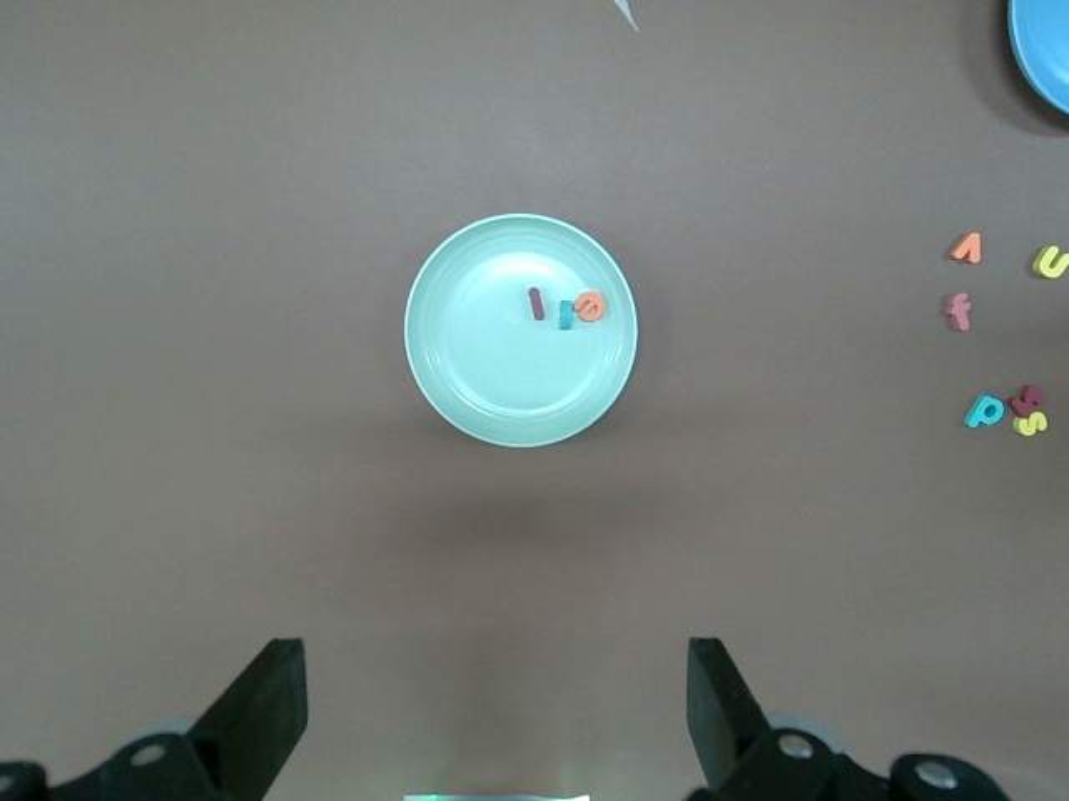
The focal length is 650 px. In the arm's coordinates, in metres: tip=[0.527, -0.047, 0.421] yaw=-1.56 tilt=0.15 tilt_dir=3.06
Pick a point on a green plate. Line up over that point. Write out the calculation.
Green plate: at (518, 379)
Where the gripper would land: (534, 365)
Gap right in the picture ≈ -0.014 m
Gap up in the picture ≈ -0.012 m
Picture right, in the arm's axes = (cos(yaw), sin(yaw)) = (cos(-1.56), sin(-1.56)) = (0.011, -1.000)
Picture up, in the arm's axes = (-sin(yaw), cos(yaw)) = (1.000, 0.011)
Move = gap right × picture right + gap up × picture up = -0.014 × (0.011, -1.000) + (-0.012) × (1.000, 0.011) = (-0.012, 0.014) m
Goal = tip + move = (0.527, -0.047) + (-0.012, 0.014) = (0.515, -0.033) m
Length of the move = √((-0.012)² + 0.014²) = 0.018 m
Already lined up (within 0.02 m)? 0.018 < 0.02, so yes
